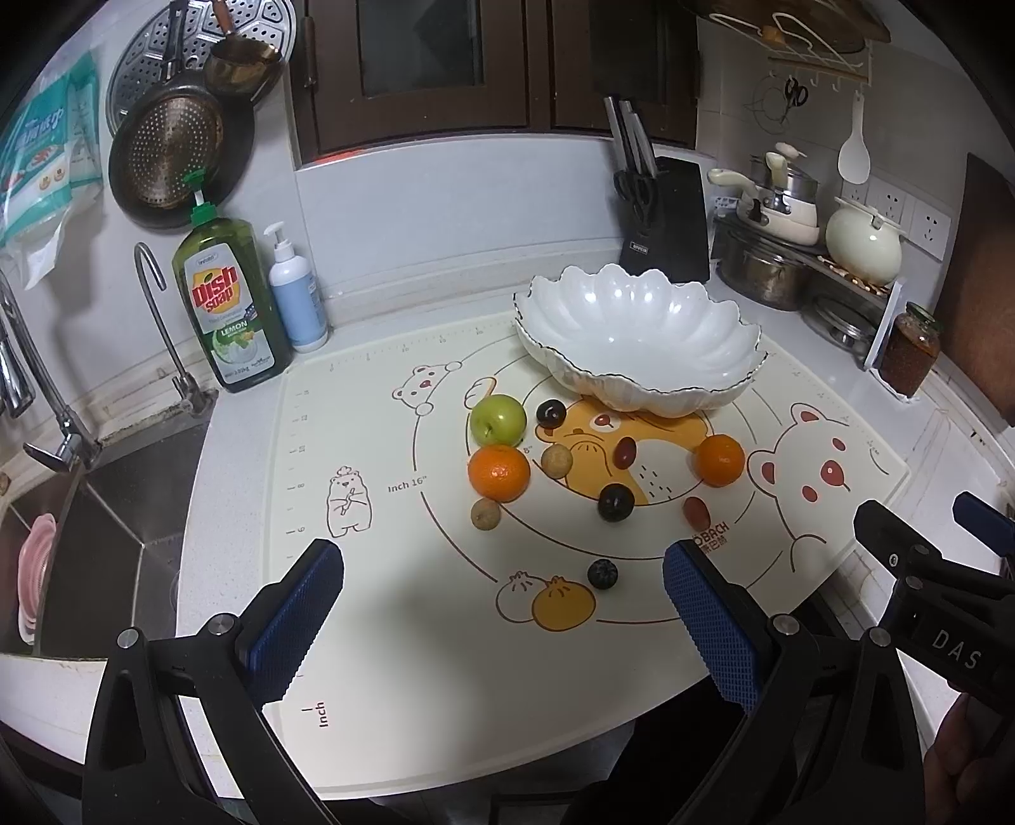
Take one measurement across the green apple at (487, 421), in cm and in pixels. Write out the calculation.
Physical size ≈ 5.0 cm
Endpoints: (467, 421), (526, 421)
Size in pixels = 526 − 467 = 59 px
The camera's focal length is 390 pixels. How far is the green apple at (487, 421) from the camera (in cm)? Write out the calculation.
Depth = focal length × physical size / size in pixels = 390 × 5.0 / 59 = 33.1 cm
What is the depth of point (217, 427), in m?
0.390
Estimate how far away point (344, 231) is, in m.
0.470
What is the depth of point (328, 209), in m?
0.439
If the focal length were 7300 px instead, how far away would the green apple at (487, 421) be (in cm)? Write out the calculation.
Depth = focal length × physical size / size in pixels = 7300 × 5.0 / 59 = 618.6 cm
